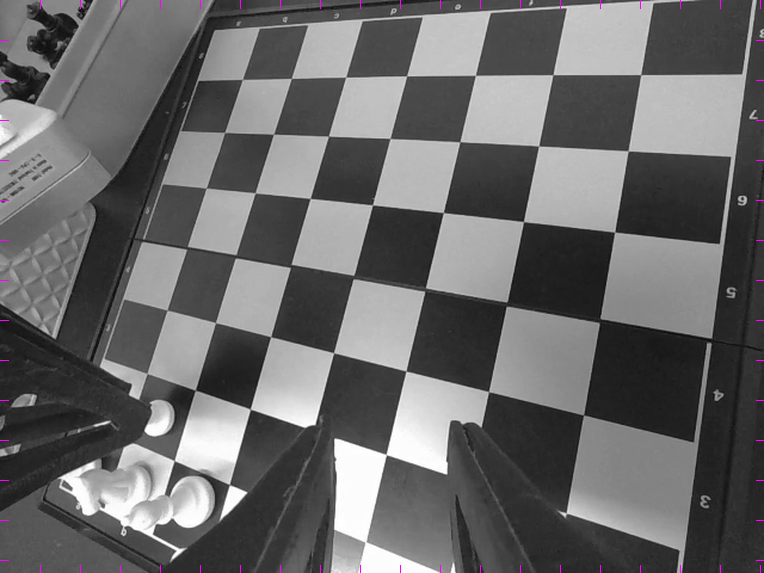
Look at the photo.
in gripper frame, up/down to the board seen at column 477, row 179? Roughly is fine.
up by 0.03 m
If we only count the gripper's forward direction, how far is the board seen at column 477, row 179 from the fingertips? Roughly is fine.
roughly 0.12 m
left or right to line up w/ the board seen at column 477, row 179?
right
